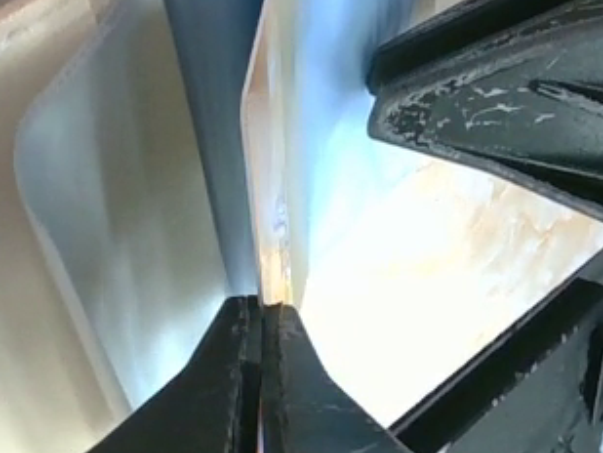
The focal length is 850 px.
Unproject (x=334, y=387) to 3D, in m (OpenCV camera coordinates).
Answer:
(0.004, 0.019, 0.102)

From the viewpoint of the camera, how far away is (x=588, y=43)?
0.532ft

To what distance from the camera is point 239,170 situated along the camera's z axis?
174 millimetres

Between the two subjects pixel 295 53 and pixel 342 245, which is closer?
pixel 295 53

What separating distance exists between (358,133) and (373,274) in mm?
56

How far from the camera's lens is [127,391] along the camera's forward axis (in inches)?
7.07

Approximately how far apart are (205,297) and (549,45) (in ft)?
0.29

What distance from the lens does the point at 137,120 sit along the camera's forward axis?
15.8 cm

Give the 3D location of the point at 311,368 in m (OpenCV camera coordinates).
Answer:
(0.001, 0.018, 0.110)

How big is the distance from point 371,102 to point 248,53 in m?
0.05

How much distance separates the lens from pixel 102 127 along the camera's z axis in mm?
152

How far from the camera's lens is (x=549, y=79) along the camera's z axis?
6.77 inches

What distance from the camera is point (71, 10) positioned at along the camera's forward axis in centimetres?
14.0

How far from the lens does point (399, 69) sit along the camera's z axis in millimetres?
186

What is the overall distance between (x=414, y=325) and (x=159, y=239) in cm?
12.4

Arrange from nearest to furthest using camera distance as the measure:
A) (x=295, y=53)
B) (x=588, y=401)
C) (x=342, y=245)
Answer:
(x=295, y=53), (x=342, y=245), (x=588, y=401)

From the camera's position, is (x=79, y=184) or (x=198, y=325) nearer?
(x=79, y=184)

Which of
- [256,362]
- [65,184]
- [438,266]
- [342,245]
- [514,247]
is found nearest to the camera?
[256,362]

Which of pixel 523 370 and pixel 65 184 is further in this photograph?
pixel 523 370

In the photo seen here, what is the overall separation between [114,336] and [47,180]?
0.04m

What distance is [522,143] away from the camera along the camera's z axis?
18.4 centimetres

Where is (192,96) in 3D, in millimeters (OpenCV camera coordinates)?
(-22, -25, 164)

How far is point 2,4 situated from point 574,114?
114 millimetres
